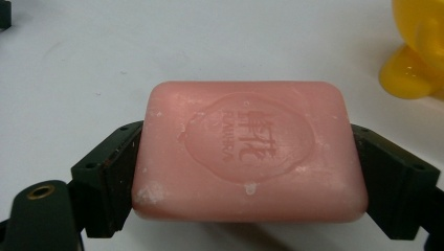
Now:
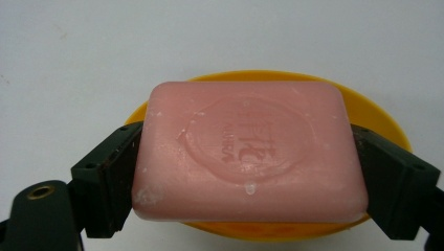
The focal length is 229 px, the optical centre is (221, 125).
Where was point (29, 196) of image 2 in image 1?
on the gripper
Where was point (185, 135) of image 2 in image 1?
moved
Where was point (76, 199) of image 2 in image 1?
on the gripper
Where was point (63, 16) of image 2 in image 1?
out of view
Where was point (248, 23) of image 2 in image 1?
out of view
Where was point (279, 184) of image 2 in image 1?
moved
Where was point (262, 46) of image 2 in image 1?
out of view
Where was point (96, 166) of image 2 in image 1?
on the gripper
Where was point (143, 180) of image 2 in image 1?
moved
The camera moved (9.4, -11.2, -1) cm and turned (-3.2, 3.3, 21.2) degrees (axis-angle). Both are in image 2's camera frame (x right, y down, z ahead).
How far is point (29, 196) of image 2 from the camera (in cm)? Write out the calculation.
Same point in image 1: it moves with the camera, so can't triangulate
Depth ≈ 6.0 cm
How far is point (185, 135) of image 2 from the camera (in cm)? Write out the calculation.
Same point in image 1: it moved, so can't triangulate
Depth ≈ 7.7 cm
